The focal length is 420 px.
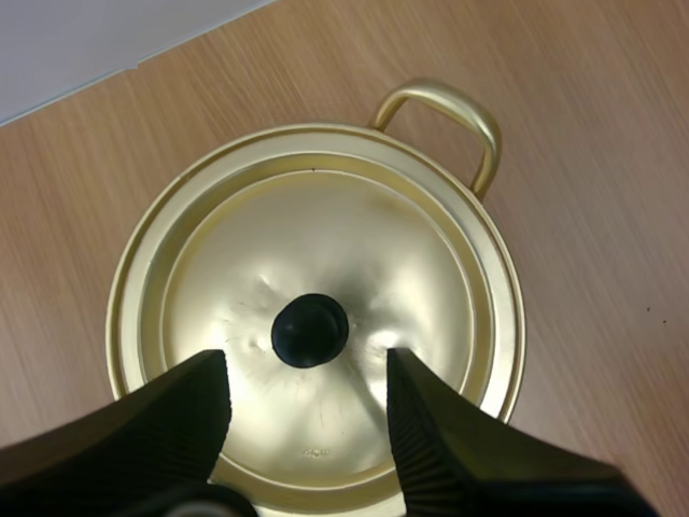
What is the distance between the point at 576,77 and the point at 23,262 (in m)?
0.35

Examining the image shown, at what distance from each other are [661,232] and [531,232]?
0.236 feet

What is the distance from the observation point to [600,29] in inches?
9.46

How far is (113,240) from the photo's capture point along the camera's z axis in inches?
9.76

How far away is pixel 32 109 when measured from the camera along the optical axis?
0.25 m

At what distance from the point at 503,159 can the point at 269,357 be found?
16.9 centimetres

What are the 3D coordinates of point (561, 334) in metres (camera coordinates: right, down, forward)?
(0.116, 0.043, 0.231)

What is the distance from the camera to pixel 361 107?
245mm

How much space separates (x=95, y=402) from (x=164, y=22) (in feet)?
0.74

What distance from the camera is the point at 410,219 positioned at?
0.17 m

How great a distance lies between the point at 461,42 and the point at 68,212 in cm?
25.6

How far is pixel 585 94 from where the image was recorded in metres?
0.24

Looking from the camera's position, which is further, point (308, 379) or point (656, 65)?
point (656, 65)

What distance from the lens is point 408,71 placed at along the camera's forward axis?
0.803 feet

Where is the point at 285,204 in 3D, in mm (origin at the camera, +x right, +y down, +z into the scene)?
(-28, -23, 178)

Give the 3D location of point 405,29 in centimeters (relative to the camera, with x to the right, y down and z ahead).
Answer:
(3.1, -13.5, 24.6)

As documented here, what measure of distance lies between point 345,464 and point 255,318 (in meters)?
0.07

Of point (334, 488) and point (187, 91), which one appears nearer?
point (334, 488)

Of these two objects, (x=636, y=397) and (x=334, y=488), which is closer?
(x=334, y=488)

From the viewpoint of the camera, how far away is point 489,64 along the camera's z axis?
243mm

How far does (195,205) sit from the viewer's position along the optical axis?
174mm
